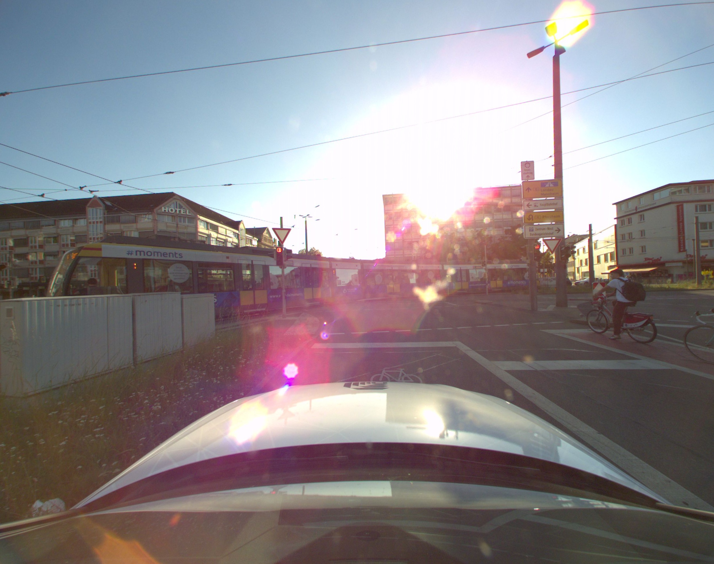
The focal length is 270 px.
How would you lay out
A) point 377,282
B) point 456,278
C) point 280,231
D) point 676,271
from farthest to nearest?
point 676,271 > point 456,278 > point 377,282 > point 280,231

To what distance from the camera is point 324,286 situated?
57.9ft

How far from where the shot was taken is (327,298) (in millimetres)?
17797

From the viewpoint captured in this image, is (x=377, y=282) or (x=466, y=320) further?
(x=377, y=282)

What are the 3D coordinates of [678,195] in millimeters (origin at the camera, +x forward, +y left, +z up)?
(42892, -50770, 13417)

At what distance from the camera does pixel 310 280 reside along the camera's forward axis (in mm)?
16409

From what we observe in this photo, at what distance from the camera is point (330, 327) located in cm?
918

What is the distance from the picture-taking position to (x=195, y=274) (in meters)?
13.1

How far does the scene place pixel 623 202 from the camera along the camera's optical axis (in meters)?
51.8

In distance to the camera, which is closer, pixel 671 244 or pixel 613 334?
pixel 613 334

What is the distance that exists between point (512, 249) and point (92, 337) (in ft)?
196

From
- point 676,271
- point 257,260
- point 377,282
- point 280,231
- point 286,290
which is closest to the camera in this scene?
point 280,231

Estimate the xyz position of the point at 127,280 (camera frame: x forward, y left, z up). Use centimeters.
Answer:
(877, 771, 0)

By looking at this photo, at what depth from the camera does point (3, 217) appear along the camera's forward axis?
2155 inches

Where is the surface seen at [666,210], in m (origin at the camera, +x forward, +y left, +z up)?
(43.84, -49.97, 11.33)

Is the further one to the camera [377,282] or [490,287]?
[490,287]

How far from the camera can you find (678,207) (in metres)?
42.5

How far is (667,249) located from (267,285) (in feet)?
207

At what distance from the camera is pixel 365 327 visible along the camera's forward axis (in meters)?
9.11

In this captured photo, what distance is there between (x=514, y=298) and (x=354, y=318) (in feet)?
46.9

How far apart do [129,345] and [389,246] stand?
2073 inches

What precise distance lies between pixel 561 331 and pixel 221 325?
29.9ft

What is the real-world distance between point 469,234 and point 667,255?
3076cm
